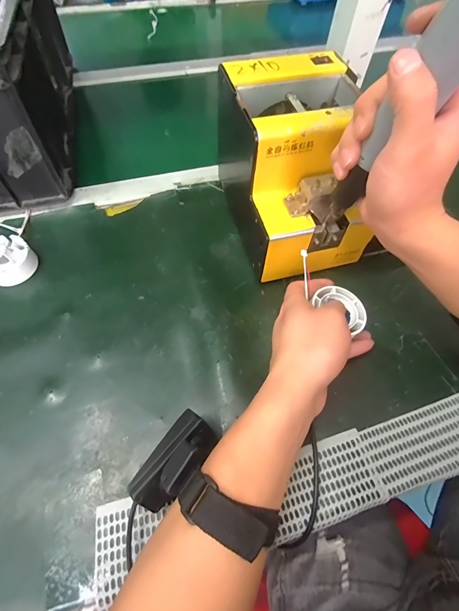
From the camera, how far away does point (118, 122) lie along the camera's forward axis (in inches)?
25.72

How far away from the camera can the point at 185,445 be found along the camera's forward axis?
223mm

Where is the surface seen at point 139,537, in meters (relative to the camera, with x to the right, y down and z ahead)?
(-0.068, 0.176, 0.236)

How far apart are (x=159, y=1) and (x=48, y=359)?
949mm

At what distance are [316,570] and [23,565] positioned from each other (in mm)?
310

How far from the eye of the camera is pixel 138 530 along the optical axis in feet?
0.779

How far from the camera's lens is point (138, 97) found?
0.630 meters

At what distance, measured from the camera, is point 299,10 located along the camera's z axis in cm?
82.3

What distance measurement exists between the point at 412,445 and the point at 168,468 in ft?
0.687

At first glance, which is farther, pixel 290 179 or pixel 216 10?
pixel 216 10

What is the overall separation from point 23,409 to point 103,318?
0.355ft

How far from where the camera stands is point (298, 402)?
0.213 m

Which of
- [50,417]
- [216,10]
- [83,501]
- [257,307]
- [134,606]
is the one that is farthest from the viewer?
[216,10]

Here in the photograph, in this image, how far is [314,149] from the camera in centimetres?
28.3

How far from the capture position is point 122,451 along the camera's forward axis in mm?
266

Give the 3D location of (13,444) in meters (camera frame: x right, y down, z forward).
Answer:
(-0.186, 0.120, 0.268)

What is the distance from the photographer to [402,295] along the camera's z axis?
0.367 metres

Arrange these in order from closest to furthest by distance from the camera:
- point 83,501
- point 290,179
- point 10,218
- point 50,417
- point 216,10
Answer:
point 83,501, point 50,417, point 290,179, point 10,218, point 216,10

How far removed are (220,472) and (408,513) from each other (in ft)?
1.552

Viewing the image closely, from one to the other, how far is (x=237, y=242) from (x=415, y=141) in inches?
9.01

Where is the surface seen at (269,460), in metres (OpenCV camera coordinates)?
(0.026, 0.102, 0.204)

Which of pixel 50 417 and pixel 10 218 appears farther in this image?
pixel 10 218

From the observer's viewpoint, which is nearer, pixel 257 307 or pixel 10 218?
pixel 257 307
